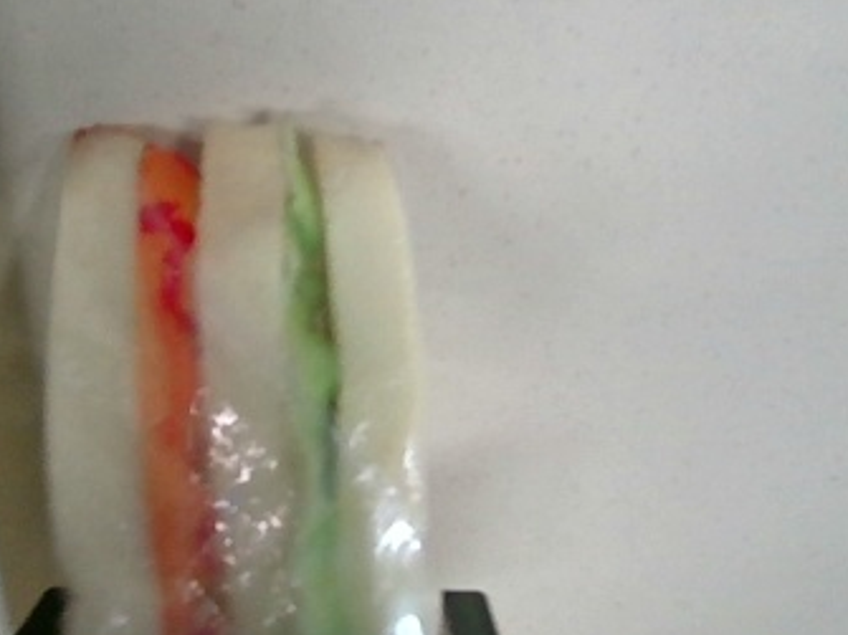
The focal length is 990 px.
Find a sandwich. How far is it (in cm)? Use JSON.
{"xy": [239, 456], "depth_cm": 11.7}
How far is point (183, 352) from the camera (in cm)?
12.0
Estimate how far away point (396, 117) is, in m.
0.15
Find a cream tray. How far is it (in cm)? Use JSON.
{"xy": [742, 203], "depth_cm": 16.7}
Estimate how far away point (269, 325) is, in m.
0.12
